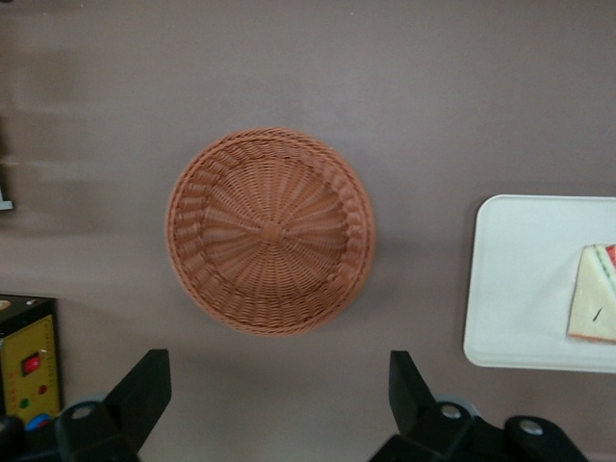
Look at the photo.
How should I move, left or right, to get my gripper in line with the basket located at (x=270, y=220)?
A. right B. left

B

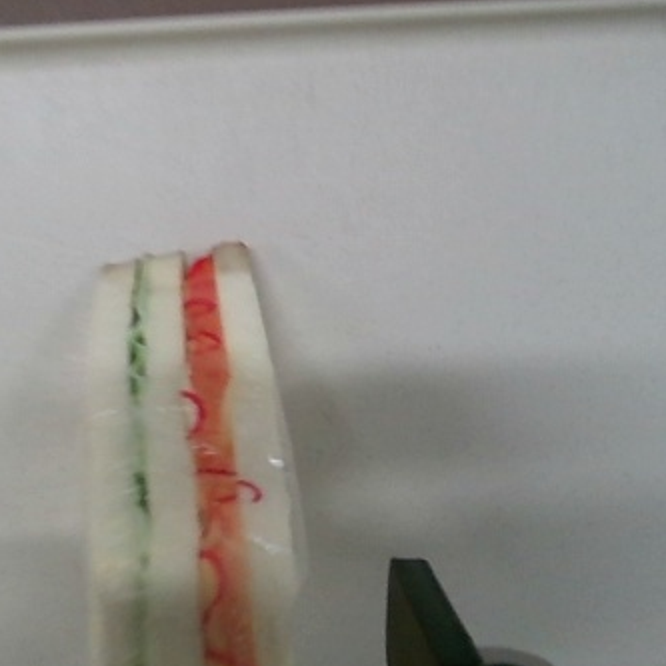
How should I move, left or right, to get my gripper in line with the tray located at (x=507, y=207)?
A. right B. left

A

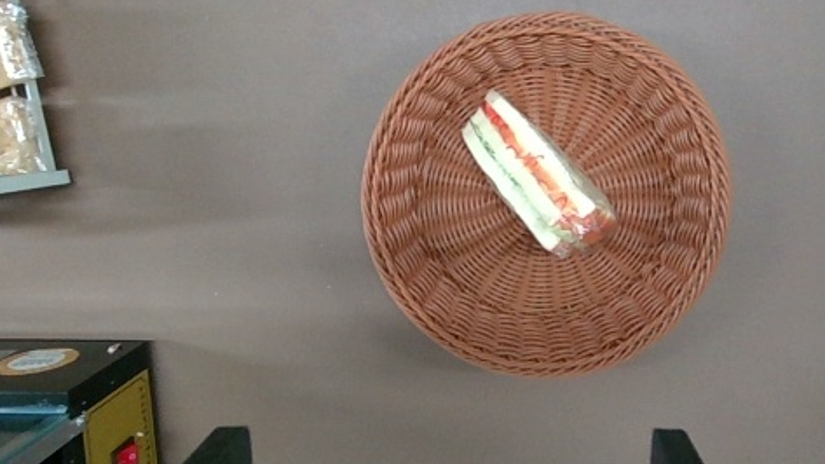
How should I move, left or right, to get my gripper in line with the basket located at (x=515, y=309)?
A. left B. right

B

